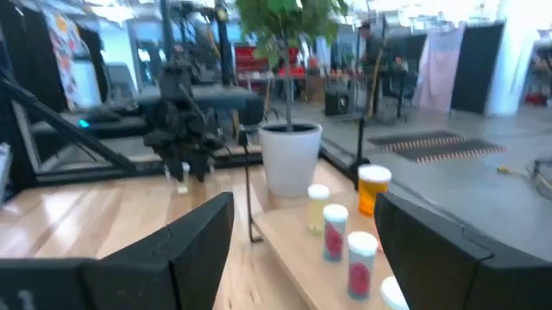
Question: Need depth of point (118,41) from the camera. Report lengths in feet. Just the number.
Answer: 12.6

Question: distance camera point (473,19)
Report lengths in feet. Just the number.
Answer: 15.3

Question: I want the one farther from the camera, point (20,159) or point (379,123).
Answer: point (379,123)

